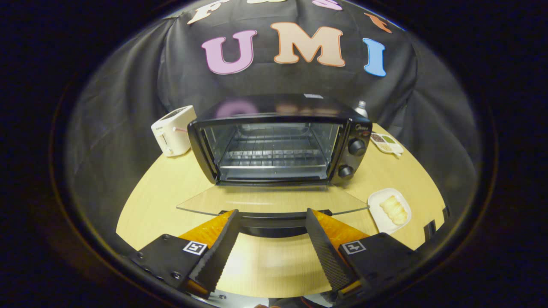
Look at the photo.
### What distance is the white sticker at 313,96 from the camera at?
13.8 inches

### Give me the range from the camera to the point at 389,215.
9.4 inches

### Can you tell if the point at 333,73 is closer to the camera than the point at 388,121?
yes

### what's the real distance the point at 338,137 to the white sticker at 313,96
7.4 inches

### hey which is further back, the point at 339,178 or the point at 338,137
the point at 339,178

